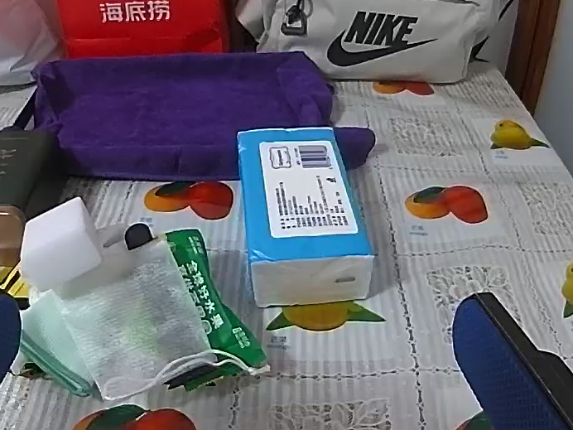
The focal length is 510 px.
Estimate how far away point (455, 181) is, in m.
0.488
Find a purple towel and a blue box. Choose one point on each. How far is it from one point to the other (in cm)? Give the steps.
Purple towel: pixel (160, 116), depth ≈ 59.8 cm
Blue box: pixel (307, 243), depth ≈ 35.3 cm
Offset in the image plane ≈ 17.4 cm
Depth offset = 59.8 − 35.3 = 24.5 cm
Straight-line distance = √(offset in the image plane² + depth offset²) = √(17.4² + 24.5²) = 30.1 cm
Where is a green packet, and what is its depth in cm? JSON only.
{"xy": [224, 329], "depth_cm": 31.9}
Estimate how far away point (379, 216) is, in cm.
45.2
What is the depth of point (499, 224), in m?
0.434
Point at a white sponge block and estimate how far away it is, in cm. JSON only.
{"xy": [59, 247], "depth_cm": 31.2}
